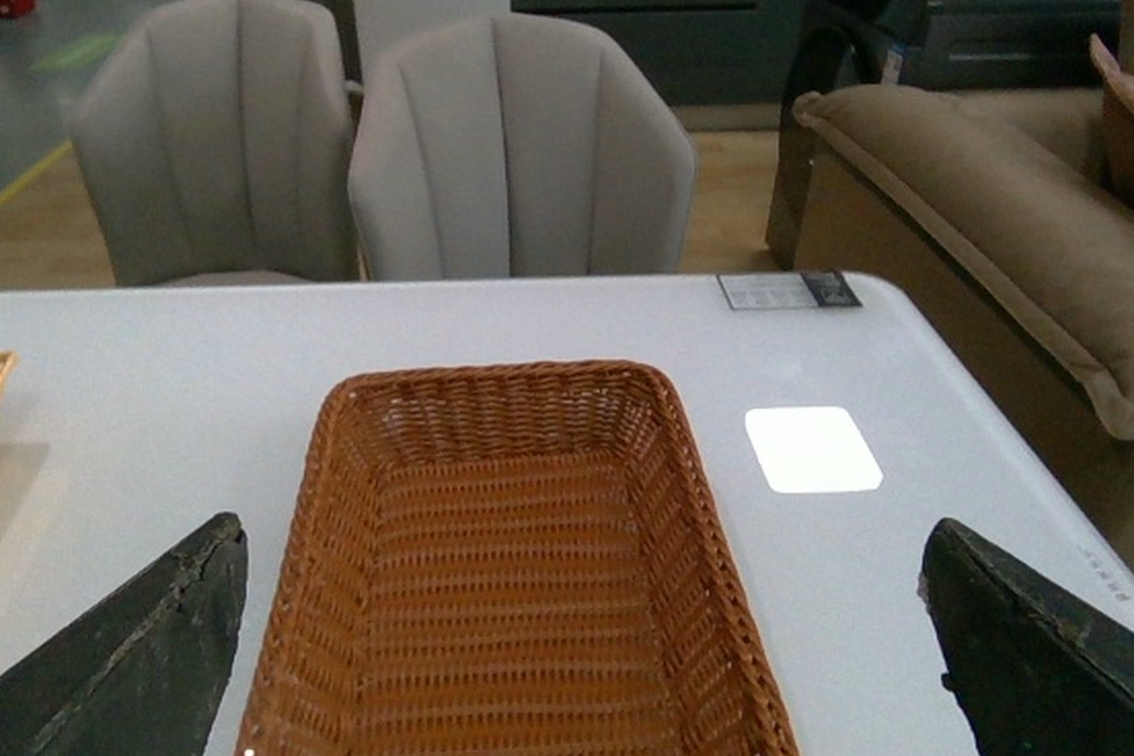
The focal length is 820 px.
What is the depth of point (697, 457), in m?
0.509
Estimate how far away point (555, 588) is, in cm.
50.0
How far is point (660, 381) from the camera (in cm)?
57.3
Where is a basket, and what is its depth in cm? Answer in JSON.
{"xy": [510, 646], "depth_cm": 46.6}
